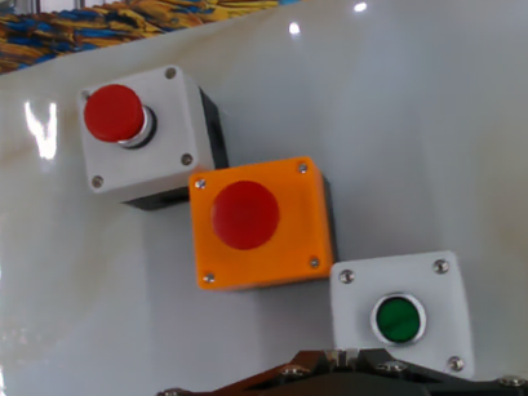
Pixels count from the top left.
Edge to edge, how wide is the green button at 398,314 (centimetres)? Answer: 2.3 centimeters.
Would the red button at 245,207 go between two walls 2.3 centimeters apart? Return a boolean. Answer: False
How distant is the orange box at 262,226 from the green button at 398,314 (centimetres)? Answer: 9.0 centimeters.
